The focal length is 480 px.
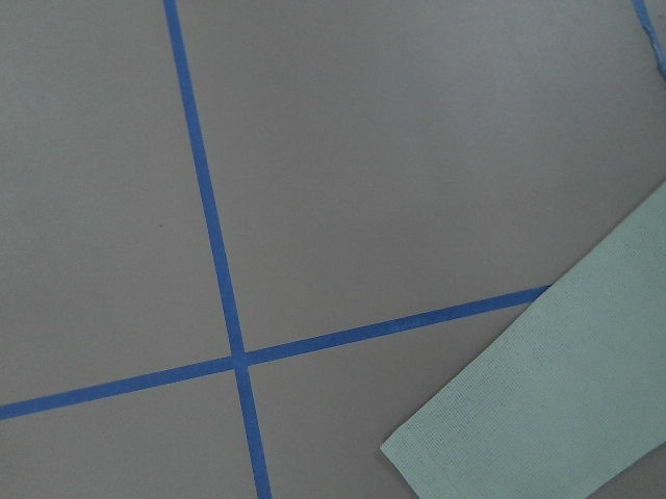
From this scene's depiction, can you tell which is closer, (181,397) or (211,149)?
(181,397)

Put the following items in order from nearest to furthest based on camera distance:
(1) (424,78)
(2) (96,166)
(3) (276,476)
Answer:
(3) (276,476) < (2) (96,166) < (1) (424,78)

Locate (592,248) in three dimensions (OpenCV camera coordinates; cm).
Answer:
(20.5, -0.3, 38.2)

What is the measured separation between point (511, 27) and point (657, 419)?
0.34m

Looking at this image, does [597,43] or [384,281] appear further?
[597,43]

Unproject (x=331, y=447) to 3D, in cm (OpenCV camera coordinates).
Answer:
(-0.2, 14.1, 35.0)

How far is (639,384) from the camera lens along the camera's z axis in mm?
367

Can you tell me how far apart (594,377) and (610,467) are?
6.5 centimetres

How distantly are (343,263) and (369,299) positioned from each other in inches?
1.34

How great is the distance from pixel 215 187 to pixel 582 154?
297 millimetres

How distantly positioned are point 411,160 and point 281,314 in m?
0.16

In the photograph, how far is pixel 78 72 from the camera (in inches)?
15.21

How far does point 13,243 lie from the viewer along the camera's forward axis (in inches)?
14.26

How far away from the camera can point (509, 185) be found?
0.39m

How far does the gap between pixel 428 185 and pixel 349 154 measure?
2.66 inches

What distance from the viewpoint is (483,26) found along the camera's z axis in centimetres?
41.0

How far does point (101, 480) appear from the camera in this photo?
340 millimetres

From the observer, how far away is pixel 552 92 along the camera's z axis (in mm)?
403

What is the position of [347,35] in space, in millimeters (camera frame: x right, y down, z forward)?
(11, -180, 403)

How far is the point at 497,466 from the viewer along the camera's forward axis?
0.35 m

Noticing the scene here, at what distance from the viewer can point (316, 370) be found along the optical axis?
1.176ft

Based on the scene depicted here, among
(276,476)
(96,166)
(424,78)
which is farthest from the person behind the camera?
(424,78)
